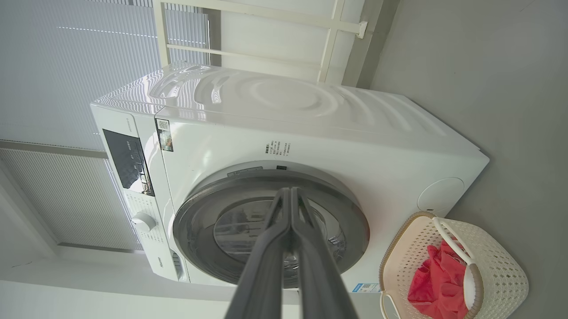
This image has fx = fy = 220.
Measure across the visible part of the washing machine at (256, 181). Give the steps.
True size ~ 75.2 cm
Edge pixels: (110, 162), (451, 208)
Apparent size = sqrt((451 - 110)**2 + (208 - 162)**2) = 344 px
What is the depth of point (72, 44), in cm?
114.5
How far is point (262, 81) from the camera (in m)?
0.653
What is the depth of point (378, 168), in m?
0.435
